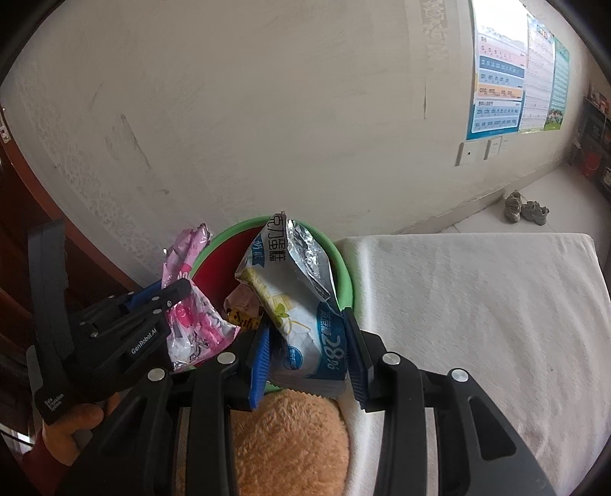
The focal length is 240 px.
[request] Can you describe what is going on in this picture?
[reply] A black gripper's jaws are around a crumpled package above a round container with a green rim, while a second gripper is by a pink package, next to a surface covered in white cloth.
[request] How far is pixel 351,252 from the blue-and-white snack bag seen at 302,305, in meters?
[reply] ~0.208 meters
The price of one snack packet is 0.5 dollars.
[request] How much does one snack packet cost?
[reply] 0.5 dollars
[request] From this vantage point, how far off is the blue-and-white snack bag seen at 302,305, in meters?
[reply] ~0.101 meters
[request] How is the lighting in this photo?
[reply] The light is soft and fairly dim, with darker areas on the left and toward the corners.
[request] What's the camera's distance to pixel 432,348, in meters?
[reply] ~0.214 meters
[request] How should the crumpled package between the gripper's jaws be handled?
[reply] Grip it gently but securely, since the thin wrapper is flexible and could slip or tear.
